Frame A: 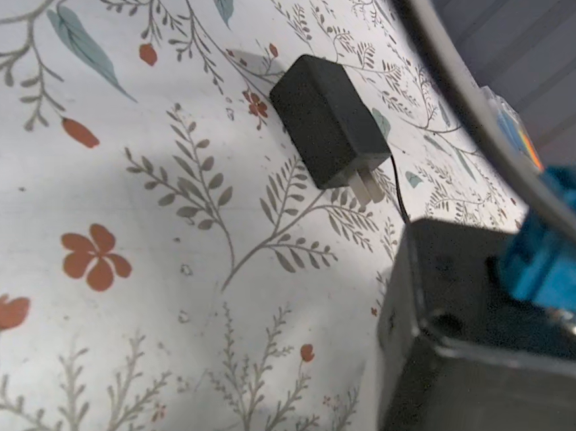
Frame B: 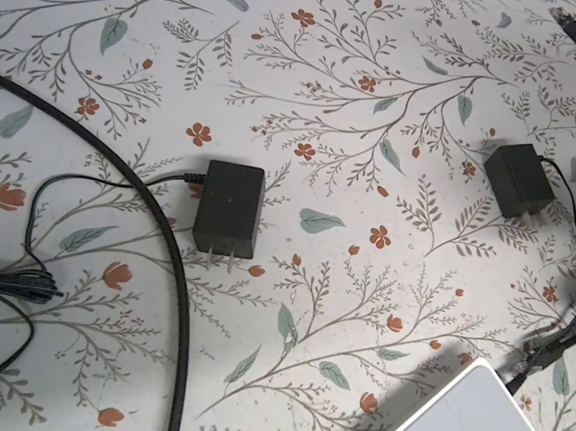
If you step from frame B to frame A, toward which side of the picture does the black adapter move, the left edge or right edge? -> left edge
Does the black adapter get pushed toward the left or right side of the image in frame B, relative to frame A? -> right
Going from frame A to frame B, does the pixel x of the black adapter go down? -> no
